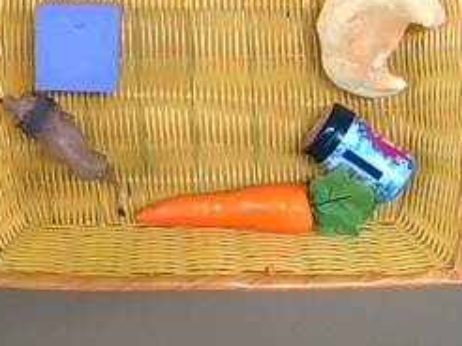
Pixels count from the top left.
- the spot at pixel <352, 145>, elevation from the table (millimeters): 42
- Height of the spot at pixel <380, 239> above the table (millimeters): 18
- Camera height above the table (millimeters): 595
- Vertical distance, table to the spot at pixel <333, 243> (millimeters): 23
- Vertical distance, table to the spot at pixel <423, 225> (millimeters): 19
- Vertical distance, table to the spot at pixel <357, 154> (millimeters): 41
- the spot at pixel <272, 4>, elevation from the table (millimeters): 0
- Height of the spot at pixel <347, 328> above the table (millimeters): 0
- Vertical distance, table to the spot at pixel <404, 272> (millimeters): 48
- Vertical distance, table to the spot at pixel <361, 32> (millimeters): 48
